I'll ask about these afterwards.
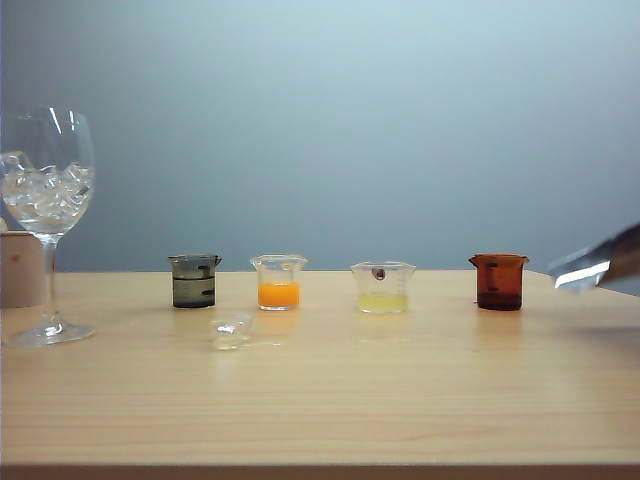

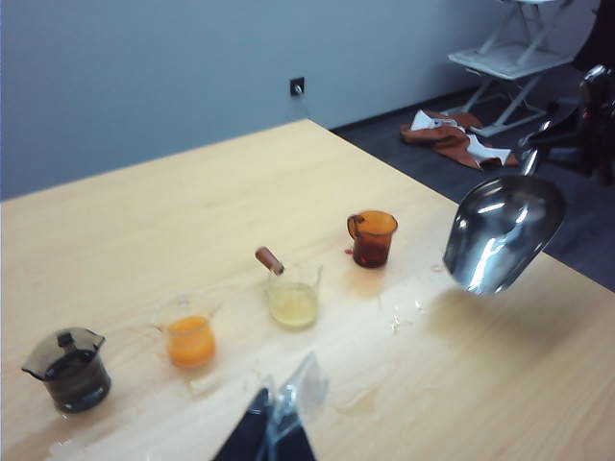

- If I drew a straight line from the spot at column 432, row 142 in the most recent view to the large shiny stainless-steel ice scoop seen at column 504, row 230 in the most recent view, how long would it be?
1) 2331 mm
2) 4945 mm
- 1
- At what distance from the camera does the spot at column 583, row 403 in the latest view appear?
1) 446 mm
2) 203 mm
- 1
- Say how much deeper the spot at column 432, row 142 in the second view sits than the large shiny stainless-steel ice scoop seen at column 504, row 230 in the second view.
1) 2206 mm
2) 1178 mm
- 1
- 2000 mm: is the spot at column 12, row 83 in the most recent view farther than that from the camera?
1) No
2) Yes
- 1
